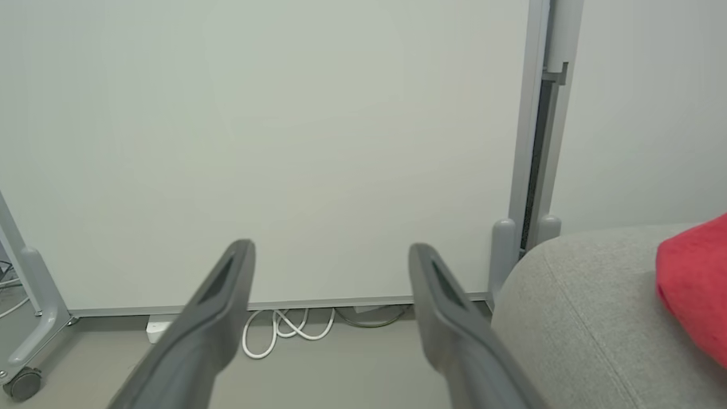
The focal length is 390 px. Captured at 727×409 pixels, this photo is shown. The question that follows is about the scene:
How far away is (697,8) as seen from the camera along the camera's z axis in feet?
1.943

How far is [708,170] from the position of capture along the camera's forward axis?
27.28 inches

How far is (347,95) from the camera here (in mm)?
636

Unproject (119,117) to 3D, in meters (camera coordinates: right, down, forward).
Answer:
(-0.416, -0.149, 0.643)

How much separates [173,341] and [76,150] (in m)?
0.769

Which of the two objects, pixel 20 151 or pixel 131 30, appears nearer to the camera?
pixel 131 30

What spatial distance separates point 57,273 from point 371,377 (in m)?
0.691

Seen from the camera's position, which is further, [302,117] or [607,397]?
[302,117]

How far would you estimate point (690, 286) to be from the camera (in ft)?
0.879

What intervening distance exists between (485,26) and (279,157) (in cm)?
37.6

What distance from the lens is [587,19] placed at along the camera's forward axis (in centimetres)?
60.0

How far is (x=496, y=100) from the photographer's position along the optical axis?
64.3cm

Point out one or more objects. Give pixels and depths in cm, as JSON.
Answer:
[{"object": "seat", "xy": [608, 363], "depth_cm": 29.2}]

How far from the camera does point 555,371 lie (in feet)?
1.088

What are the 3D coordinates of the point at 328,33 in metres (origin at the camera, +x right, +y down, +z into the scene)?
(-0.054, -0.255, 0.600)

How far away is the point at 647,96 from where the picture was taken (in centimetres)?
64.4

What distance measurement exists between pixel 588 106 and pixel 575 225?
215 millimetres

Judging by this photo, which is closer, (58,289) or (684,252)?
(684,252)
